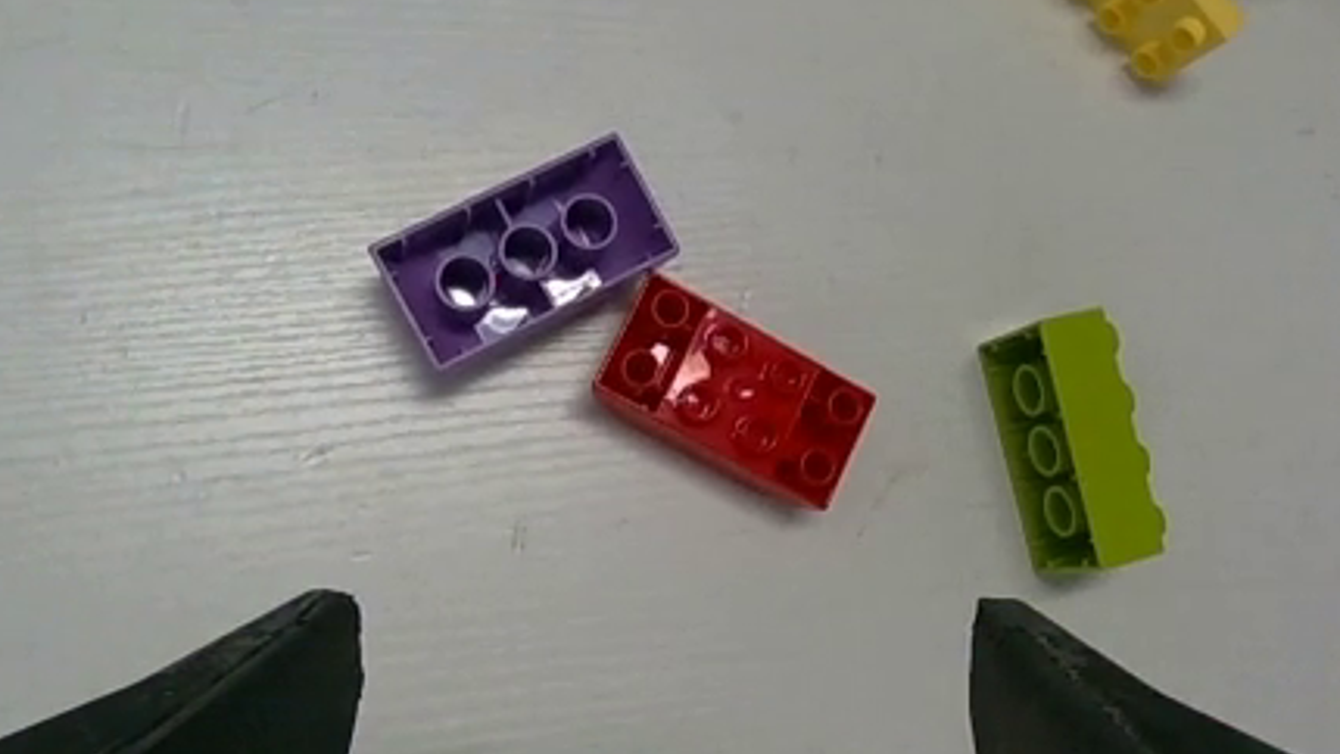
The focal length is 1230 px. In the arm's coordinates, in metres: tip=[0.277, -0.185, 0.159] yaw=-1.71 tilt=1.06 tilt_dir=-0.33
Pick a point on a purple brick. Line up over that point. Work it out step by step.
Purple brick: pixel (531, 244)
Spot straight below the gripper: (489, 641)
Error right in the picture ≈ 0.004 m
Error up in the picture ≈ 0.090 m
Picture right, in the arm's axes = (cos(yaw), sin(yaw)) = (cos(-1.71), sin(-1.71)) = (-0.139, -0.990)
Picture up, in the arm's axes = (-sin(yaw), cos(yaw)) = (0.990, -0.139)
Move = error right * picture right + error up * picture up = 0.004 * (-0.139, -0.990) + 0.090 * (0.990, -0.139) = (0.089, -0.016) m
New position = tip + move = (0.277, -0.185) + (0.089, -0.016) = (0.366, -0.201) m
Length of the move = sqrt(0.089^2 + (-0.016)^2) = 0.090 m
Lined up before moving (within 0.02 m)? 0.090 >= 0.02, so no
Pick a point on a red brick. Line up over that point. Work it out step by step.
Red brick: pixel (733, 387)
Spot straight below the gripper: (489, 641)
Error right in the picture ≈ 0.052 m
Error up in the picture ≈ 0.059 m
Picture right, in the arm's axes = (cos(yaw), sin(yaw)) = (cos(-1.71), sin(-1.71)) = (-0.139, -0.990)
Picture up, in the arm's axes = (-sin(yaw), cos(yaw)) = (0.990, -0.139)
Move = error right * picture right + error up * picture up = 0.052 * (-0.139, -0.990) + 0.059 * (0.990, -0.139) = (0.051, -0.060) m
New position = tip + move = (0.277, -0.185) + (0.051, -0.060) = (0.328, -0.245) m
Length of the move = sqrt(0.051^2 + (-0.060)^2) = 0.079 m
Lined up before moving (within 0.02 m)? 0.079 >= 0.02, so no
